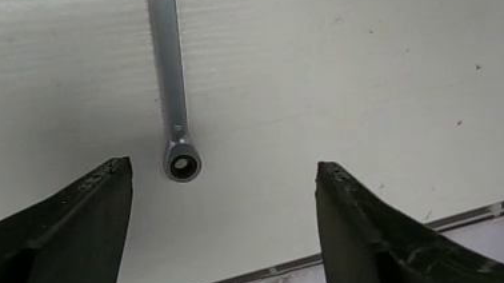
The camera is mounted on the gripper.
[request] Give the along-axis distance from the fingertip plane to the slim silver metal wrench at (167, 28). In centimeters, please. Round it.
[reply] Something like 10 centimeters.
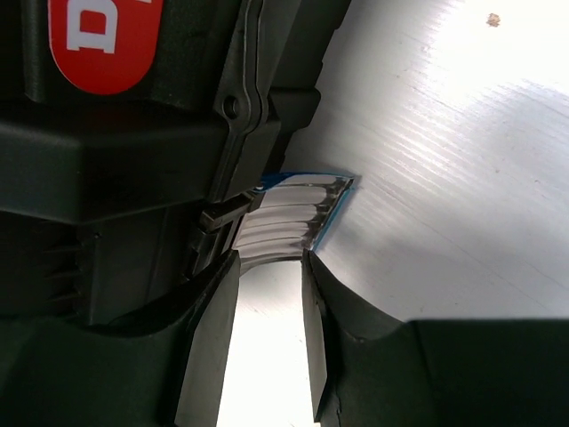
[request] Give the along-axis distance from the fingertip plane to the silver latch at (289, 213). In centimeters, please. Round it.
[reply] Something like 4 centimeters.
